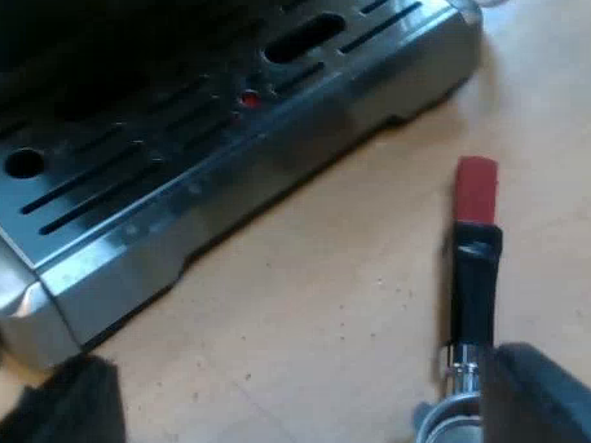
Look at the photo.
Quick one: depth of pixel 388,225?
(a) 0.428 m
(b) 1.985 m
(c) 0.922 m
a
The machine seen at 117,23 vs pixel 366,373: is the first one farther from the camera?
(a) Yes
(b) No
a
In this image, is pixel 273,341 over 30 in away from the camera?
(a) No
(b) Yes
a
